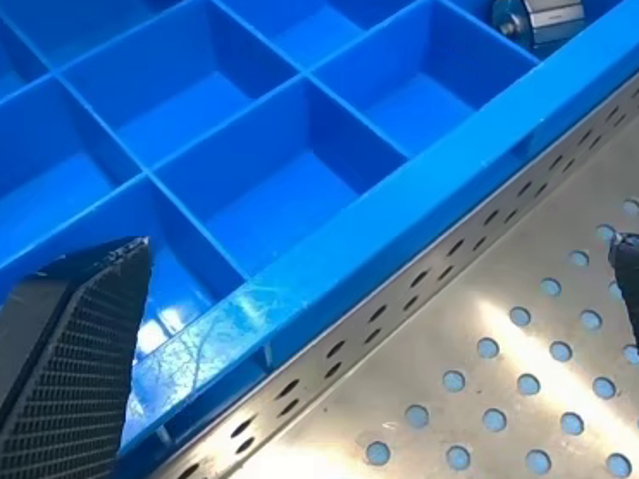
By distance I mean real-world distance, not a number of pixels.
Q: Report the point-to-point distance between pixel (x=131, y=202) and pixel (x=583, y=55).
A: About 134 mm apart.
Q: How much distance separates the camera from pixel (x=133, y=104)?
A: About 239 mm.
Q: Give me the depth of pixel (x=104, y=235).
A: The camera is 188 mm from pixel (x=104, y=235).
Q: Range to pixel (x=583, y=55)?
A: 189 mm.
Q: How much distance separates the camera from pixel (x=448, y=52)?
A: 237 mm from the camera.
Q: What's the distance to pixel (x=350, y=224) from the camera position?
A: About 157 mm.
